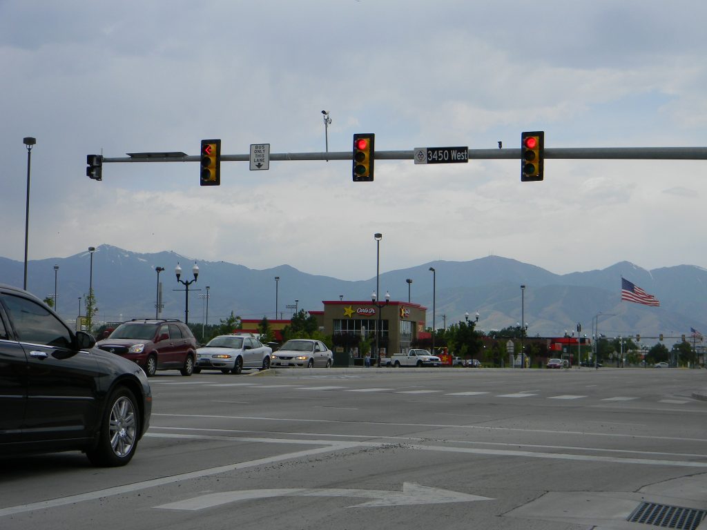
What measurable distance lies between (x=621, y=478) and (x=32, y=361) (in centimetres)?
581

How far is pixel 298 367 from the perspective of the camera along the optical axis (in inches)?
1705

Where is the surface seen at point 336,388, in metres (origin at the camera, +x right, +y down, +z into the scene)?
(-0.47, 3.47, 25.55)

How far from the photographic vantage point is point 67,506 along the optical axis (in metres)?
7.15

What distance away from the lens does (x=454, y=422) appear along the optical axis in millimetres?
15461

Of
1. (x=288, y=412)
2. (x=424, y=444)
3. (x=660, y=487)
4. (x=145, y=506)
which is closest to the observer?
(x=145, y=506)

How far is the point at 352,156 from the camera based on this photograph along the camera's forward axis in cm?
2312

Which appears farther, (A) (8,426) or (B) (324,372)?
(B) (324,372)

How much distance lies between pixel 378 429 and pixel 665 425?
568 cm

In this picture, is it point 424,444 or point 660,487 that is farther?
point 424,444

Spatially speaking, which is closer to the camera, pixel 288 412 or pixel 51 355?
pixel 51 355

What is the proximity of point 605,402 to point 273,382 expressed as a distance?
10435mm

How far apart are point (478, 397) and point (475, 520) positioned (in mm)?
16890

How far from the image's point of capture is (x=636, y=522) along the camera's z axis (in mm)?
6871

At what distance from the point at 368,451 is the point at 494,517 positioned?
13.5ft

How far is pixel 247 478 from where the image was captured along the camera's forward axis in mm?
8664

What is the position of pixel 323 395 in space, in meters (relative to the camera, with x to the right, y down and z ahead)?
(-0.73, 3.17, 22.11)

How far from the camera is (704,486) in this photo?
8898 millimetres

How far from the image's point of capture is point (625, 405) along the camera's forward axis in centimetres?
2200

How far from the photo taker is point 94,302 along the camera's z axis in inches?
2672

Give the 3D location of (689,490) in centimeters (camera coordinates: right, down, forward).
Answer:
(317, 213, 859)

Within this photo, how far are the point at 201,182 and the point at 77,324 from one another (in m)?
29.7

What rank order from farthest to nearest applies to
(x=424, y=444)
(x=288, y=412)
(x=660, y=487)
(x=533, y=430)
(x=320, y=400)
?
1. (x=320, y=400)
2. (x=288, y=412)
3. (x=533, y=430)
4. (x=424, y=444)
5. (x=660, y=487)
